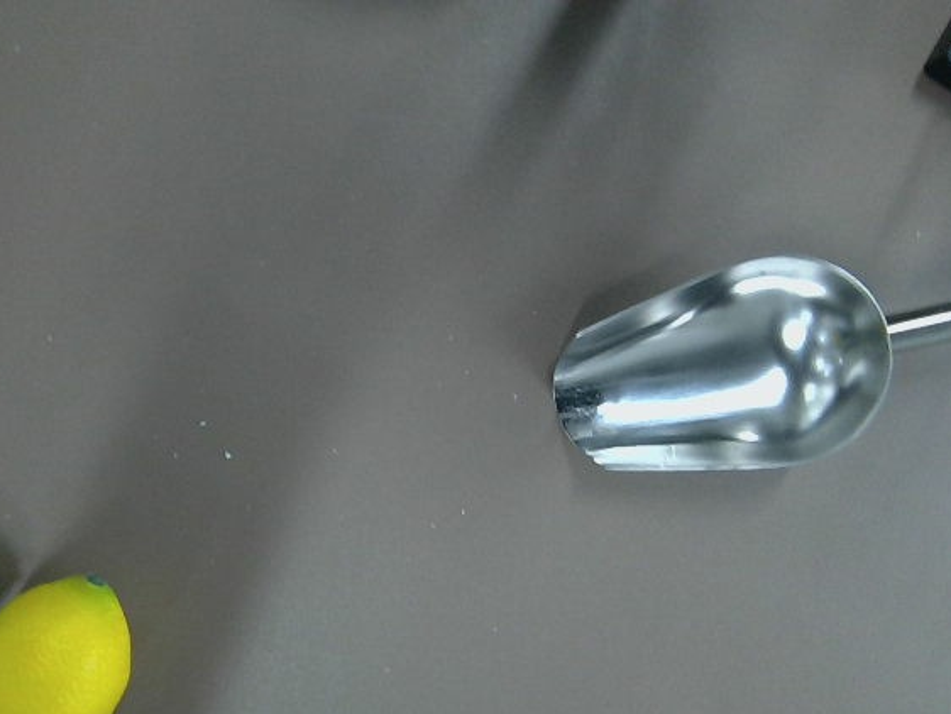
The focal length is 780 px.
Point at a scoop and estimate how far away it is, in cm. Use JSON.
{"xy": [755, 364], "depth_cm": 36.5}
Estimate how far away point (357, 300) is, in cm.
37.8
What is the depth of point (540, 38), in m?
0.38
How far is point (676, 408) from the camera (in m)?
0.37
